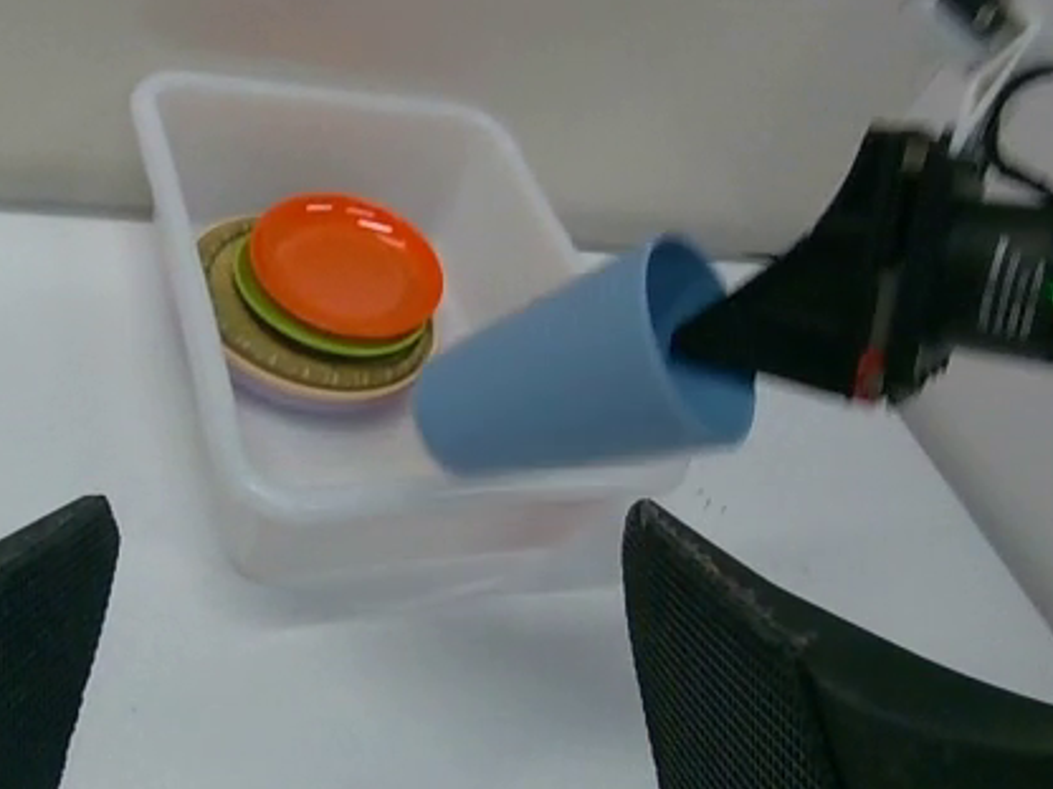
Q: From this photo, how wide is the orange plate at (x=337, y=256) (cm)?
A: 14.8cm
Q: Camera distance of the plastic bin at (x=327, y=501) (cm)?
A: 51.5cm
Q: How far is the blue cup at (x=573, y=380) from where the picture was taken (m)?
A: 0.386m
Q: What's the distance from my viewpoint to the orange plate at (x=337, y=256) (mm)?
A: 766mm
